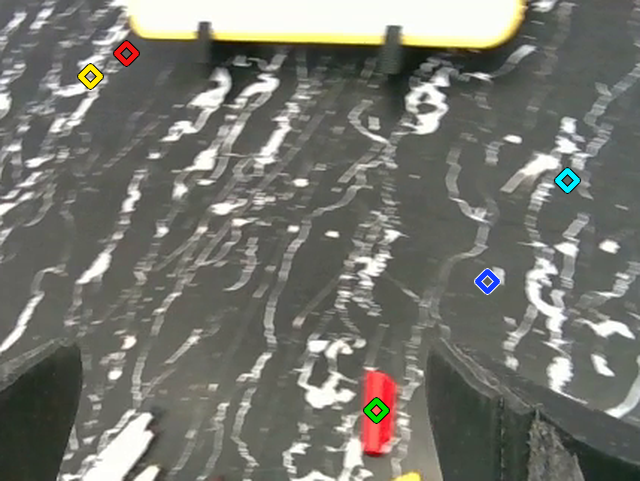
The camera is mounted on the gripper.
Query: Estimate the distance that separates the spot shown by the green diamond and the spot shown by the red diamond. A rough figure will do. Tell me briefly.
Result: Roughly 39 centimeters.
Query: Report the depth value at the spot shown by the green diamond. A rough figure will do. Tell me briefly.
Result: Somewhere near 30 centimeters.
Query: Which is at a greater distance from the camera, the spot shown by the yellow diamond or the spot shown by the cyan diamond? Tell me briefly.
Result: Looks like the spot shown by the yellow diamond.
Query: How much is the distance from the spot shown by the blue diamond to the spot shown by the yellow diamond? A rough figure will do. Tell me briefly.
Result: 39 centimeters
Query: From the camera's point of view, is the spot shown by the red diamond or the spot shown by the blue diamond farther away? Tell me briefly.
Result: The spot shown by the red diamond is the more distant one.
